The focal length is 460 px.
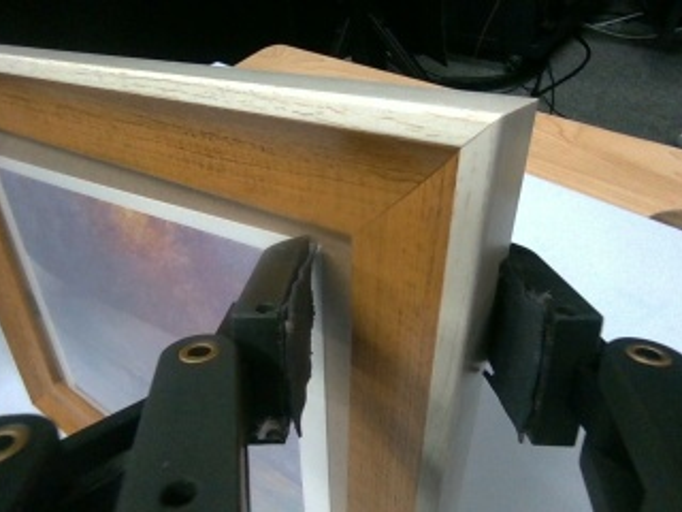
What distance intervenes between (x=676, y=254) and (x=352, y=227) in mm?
256

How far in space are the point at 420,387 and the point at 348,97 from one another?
0.051 m

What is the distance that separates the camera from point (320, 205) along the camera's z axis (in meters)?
0.086

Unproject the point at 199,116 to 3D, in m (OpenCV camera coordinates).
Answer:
(-0.029, -0.028, 0.094)

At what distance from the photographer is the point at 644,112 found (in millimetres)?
1309

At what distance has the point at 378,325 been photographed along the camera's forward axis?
85 millimetres

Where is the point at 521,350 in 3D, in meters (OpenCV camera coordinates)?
(0.030, 0.016, 0.078)

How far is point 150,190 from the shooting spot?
0.134 meters

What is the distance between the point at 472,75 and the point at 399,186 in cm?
175.8

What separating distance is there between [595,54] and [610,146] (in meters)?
1.499

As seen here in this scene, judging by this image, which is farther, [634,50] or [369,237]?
[634,50]

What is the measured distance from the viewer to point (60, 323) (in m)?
0.233

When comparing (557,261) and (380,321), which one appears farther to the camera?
(557,261)

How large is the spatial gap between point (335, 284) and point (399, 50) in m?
1.561

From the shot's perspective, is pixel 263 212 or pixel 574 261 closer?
pixel 263 212

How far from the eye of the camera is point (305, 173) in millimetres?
85

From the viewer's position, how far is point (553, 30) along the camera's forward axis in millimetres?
1538

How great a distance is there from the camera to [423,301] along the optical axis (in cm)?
7.7

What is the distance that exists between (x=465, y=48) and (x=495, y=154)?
5.927 ft

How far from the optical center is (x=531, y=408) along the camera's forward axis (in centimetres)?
7.4

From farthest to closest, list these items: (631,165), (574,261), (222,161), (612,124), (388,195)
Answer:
1. (612,124)
2. (631,165)
3. (574,261)
4. (222,161)
5. (388,195)

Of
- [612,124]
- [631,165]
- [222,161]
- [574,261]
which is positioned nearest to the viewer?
[222,161]

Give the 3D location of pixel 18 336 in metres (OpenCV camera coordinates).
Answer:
(-0.173, 0.043, 0.250)
